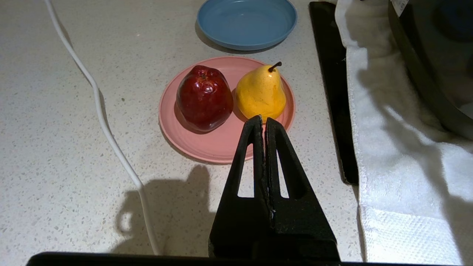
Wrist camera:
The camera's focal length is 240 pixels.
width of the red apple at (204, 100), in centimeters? 6.2
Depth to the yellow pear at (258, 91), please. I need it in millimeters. 278
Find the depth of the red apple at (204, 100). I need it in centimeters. 26.2
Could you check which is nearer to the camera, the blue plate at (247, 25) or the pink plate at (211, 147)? pink plate
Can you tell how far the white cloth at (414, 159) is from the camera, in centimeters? 29.8
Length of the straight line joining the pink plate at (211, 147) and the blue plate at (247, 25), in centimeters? 27.5
